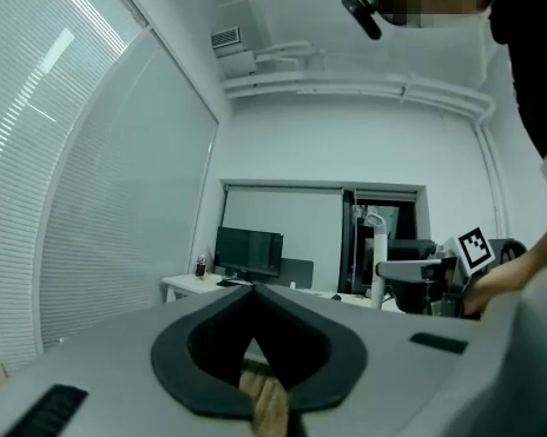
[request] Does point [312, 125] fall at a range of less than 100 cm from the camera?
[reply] No
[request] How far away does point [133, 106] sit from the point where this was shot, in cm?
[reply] About 73.4 cm
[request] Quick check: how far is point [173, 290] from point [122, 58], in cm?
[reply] About 154.0 cm
